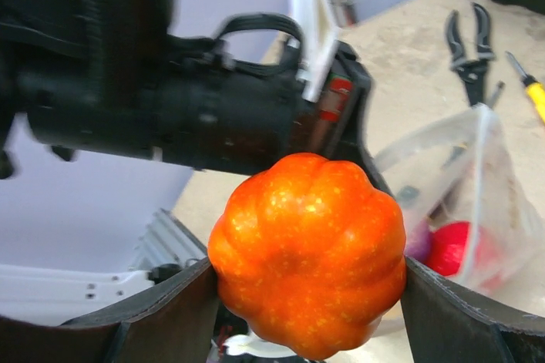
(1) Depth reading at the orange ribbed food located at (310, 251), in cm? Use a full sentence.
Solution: From the lens, the orange ribbed food located at (310, 251) is about 10.7 centimeters away.
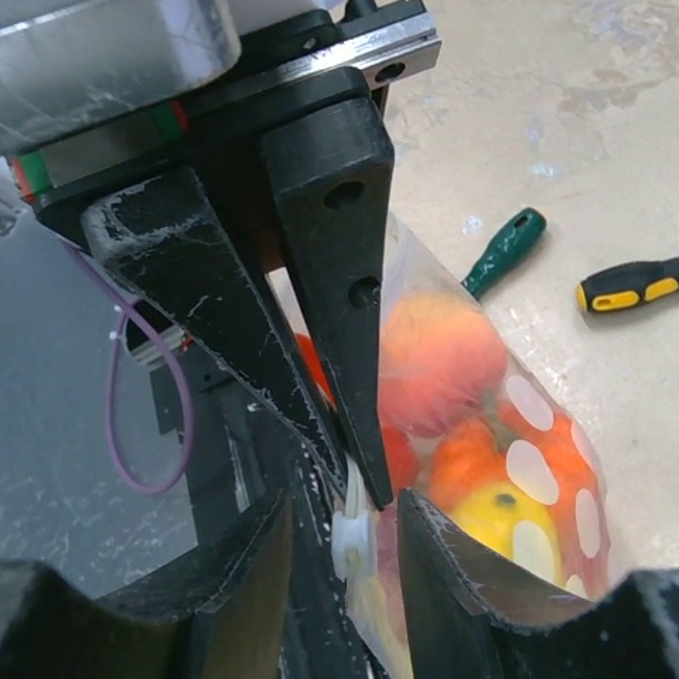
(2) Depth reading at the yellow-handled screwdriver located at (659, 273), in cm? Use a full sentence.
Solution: From the lens, the yellow-handled screwdriver located at (659, 273) is about 39.7 centimeters away.
